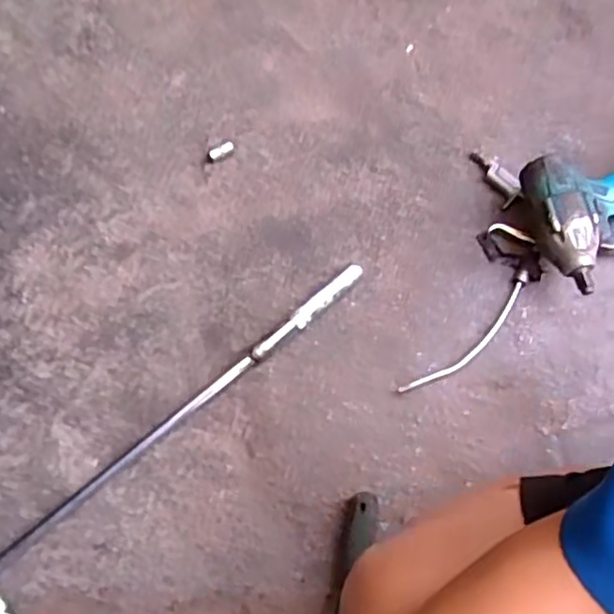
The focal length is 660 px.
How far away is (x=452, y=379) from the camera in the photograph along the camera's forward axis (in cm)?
67.8

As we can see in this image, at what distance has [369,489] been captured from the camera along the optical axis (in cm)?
65.9

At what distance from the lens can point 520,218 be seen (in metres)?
0.71

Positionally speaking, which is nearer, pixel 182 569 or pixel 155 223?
pixel 182 569

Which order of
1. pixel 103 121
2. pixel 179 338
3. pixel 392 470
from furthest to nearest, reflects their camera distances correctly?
pixel 103 121 > pixel 179 338 > pixel 392 470

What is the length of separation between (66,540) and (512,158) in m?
0.62

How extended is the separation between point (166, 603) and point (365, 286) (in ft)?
1.22

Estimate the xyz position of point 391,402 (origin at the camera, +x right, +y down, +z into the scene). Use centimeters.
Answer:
(8.8, 9.8, 67.8)

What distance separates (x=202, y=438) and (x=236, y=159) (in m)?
0.33

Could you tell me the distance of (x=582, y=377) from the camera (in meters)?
0.67

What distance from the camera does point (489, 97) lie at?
0.80m

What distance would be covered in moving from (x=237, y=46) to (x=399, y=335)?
1.474 feet

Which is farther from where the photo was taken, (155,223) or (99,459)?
(155,223)

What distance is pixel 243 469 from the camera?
0.68 m

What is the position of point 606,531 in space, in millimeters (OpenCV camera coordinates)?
(130, 97, 276)

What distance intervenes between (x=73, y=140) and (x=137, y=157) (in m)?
0.09

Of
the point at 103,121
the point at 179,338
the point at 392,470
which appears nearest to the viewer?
the point at 392,470

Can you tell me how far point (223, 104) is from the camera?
835mm

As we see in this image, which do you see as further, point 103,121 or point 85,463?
point 103,121

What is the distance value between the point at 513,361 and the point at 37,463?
494 mm

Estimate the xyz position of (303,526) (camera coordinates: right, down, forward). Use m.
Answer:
(-0.002, 0.217, 0.661)

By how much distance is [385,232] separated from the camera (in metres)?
0.74

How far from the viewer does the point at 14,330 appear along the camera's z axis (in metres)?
0.75
